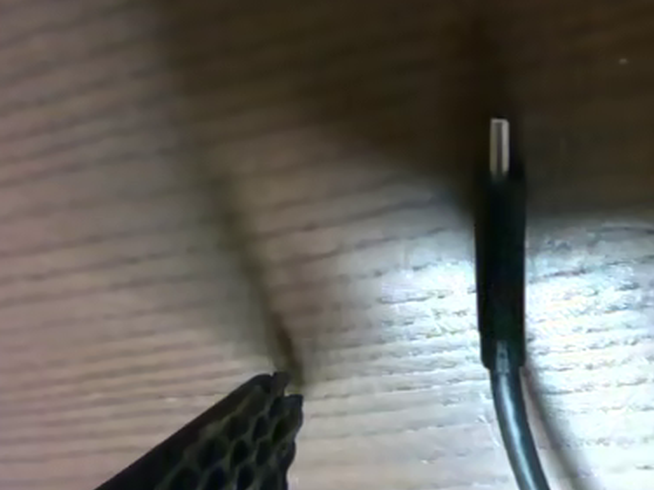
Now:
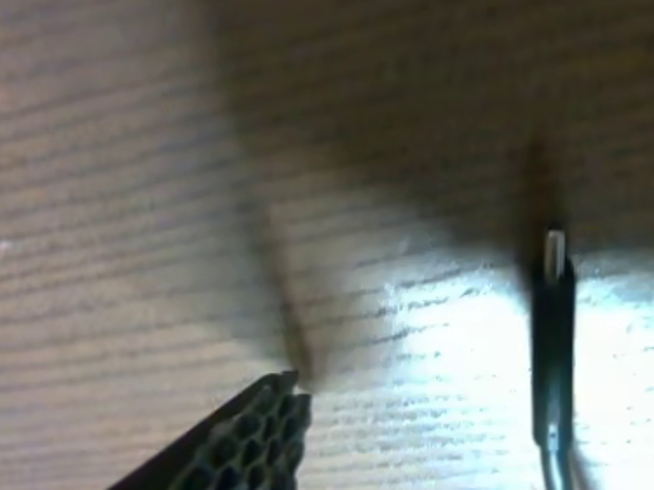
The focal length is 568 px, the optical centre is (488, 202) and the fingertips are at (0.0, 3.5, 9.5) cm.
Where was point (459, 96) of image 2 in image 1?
out of view
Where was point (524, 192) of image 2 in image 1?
[467, 80]
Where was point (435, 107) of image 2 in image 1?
out of view
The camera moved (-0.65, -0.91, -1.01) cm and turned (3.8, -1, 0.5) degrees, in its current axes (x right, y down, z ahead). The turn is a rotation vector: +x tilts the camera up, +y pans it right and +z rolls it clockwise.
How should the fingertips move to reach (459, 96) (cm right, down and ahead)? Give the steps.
In image 1: out of view, so can't triangulate
Depth ≈ 7.6 cm
Right of the camera = (x − centre x) × depth / focal length = (459 − 488) × 7.6 / 568 = -0.4 cm
Down from the camera = (y − centre y) × depth / focal length = (96 − 202) × 7.6 / 568 = -1.4 cm
From the fingertips = (right, down, depth) − fingertips = (-0.4, -1.4, 7.6) − (0.0, 3.5, 9.5) = (-0.4, -4.9, -1.9) cm
If I closed now, would that point be between the fingertips? no
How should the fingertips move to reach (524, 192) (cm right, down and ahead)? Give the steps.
In image 1: (467, 80)
Lens distortion: small
Corrected for the turn = (467, 80) rotated by (-3.8, 1, -0.5) degrees = (476, 119)
Shift in y = 119 − 192 = -73 px
Pixels from centre = 119 − 202 = -83 px
Depth = (focal length × move down − pixels from centre × move ahead) / shift = (568 × (-0.91) − (-83) × (-1.01)) / (-73) = (-516.88 − 83.83) / (-73) = -600.71 / (-73) = 8.2 cm
Right of the camera = (x − centre x) × depth / focal length = (524 − 488) × 8.2 / 568 = 0.5 cm
Down from the camera = (y − centre y) × depth / focal length = (192 − 202) × 8.2 / 568 = -0.1 cm
From the fingertips = (right, down, depth) − fingertips = (0.5, -0.1, 8.2) − (0.0, 3.5, 9.5) = (0.5, -3.6, -1.3) cm
If I closed now, would that point be between the fingertips? no
